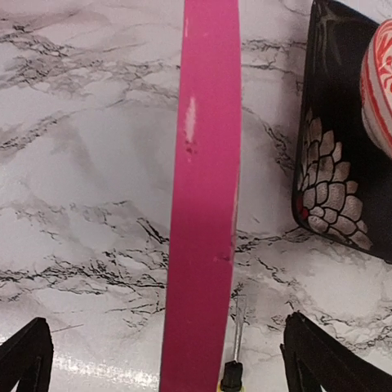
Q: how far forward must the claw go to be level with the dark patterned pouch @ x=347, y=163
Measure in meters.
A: The dark patterned pouch @ x=347, y=163: 0.096 meters.
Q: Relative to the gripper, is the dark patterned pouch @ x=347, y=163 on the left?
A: No.
